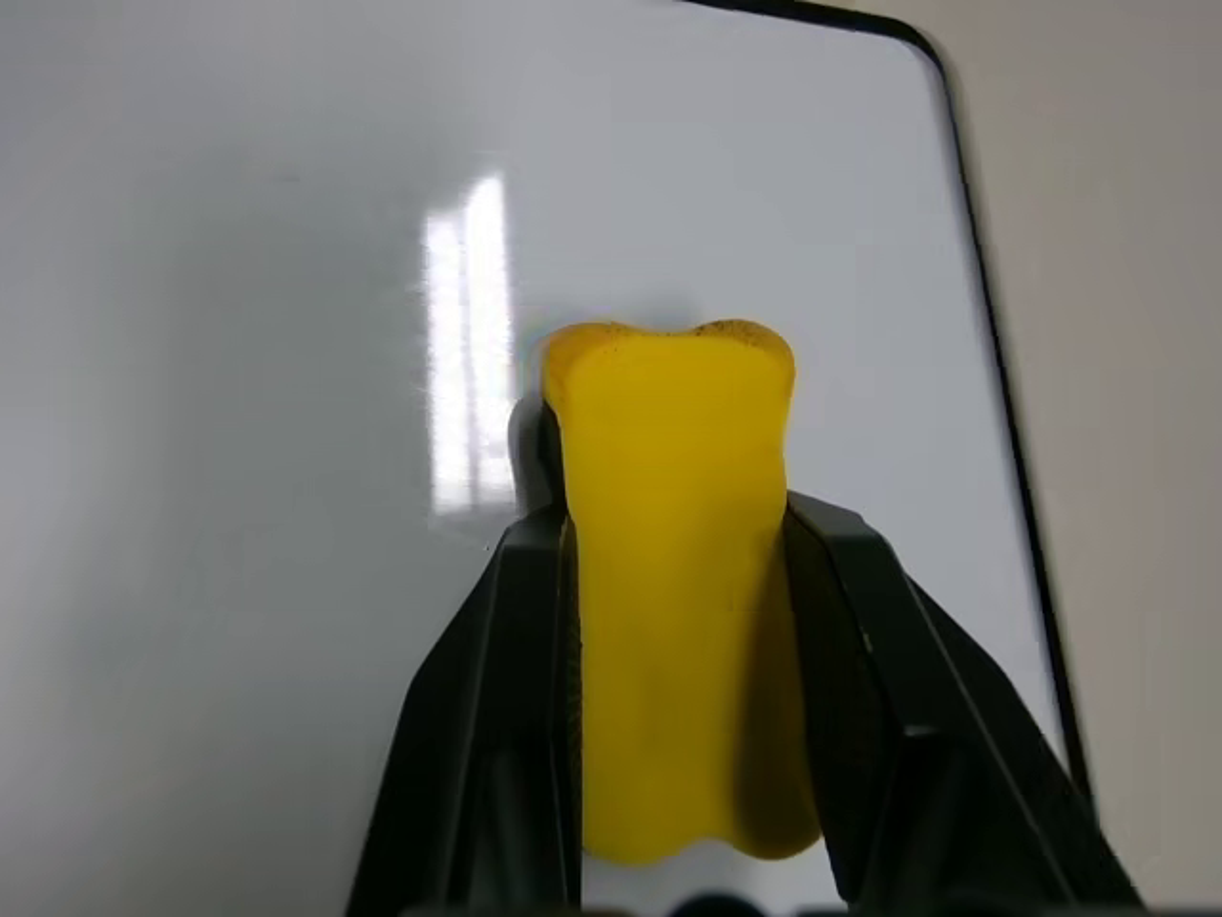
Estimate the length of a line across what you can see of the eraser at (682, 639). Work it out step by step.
Physical span ≈ 6.1 cm
Edge pixels: (666, 333), (694, 844)
Apparent span = √((694 − 666)² + (844 − 333)²) = 512 px
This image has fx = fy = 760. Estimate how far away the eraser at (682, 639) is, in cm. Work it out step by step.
Depth = focal length × physical span / apparent span = 760 × 6.1 / 512 = 9.1 cm
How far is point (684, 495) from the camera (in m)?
0.093
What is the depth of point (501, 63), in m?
0.130
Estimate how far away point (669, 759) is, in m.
0.086
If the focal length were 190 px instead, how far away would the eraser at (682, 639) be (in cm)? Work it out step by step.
Depth = focal length × physical span / apparent span = 190 × 6.1 / 512 = 2.3 cm
